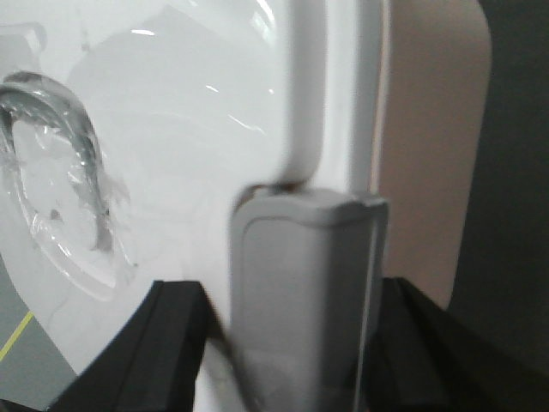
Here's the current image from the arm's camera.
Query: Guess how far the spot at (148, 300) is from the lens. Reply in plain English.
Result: The camera sees the spot at (148, 300) at a depth of 9.5 cm.
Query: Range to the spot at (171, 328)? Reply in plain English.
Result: The distance from the camera to the spot at (171, 328) is 8.6 cm.
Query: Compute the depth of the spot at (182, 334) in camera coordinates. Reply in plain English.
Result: The camera is separated from the spot at (182, 334) by 8.4 cm.
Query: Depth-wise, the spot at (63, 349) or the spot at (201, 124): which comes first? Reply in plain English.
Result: In the comparison between the spot at (63, 349) and the spot at (201, 124), the closer to the camera is the spot at (201, 124).
